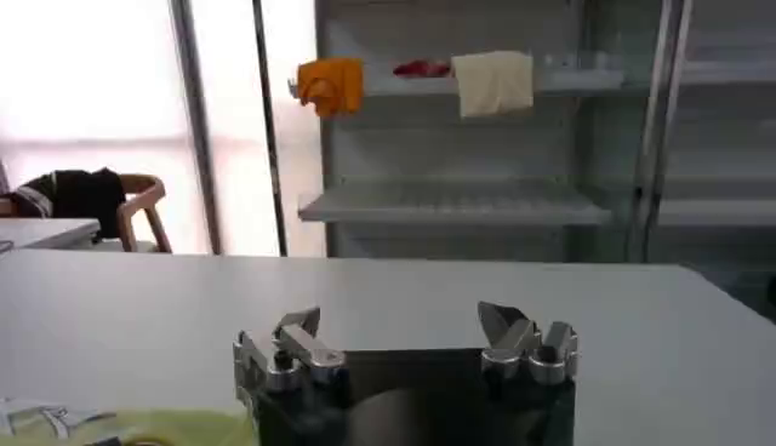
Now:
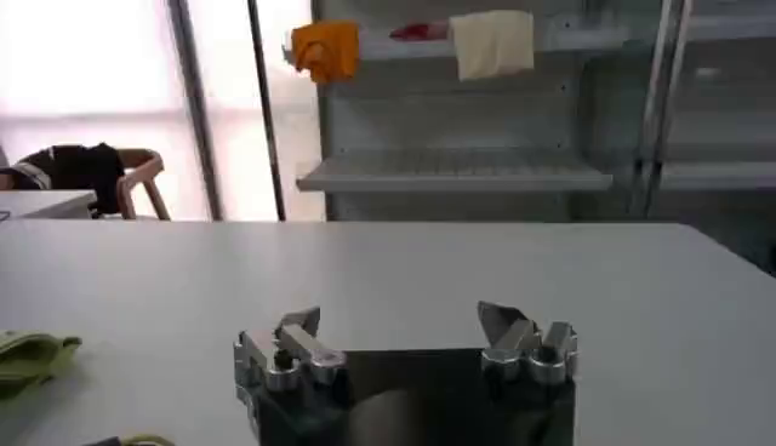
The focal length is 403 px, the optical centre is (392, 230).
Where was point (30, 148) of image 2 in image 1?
[33, 172]
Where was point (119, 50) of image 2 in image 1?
[127, 80]
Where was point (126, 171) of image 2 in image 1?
[128, 197]
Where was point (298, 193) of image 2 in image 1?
[300, 223]
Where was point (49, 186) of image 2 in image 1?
[50, 211]
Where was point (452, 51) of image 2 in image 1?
[454, 89]
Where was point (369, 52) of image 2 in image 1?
[372, 88]
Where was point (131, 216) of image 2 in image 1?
[131, 244]
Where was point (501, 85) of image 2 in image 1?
[500, 120]
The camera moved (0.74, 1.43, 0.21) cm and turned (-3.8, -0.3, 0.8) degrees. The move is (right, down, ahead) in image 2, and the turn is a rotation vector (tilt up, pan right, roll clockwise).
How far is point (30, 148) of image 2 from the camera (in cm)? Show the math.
In image 1: (33, 172)
Lens distortion: small
With the camera's turn undone = (33, 172) rotated by (3.8, 0.3, -0.8) degrees = (32, 150)
Shift in x = 32 - 30 = 2 px, too small to triangulate
Estimated depth ≈ 209.9 cm
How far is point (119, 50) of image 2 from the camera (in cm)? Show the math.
In image 1: (127, 80)
Lens distortion: small
With the camera's turn undone = (127, 80) rotated by (3.8, 0.3, -0.8) degrees = (121, 53)
Shift in y = 53 - 50 = 3 px, too small to triangulate
Estimated depth ≈ 183.3 cm
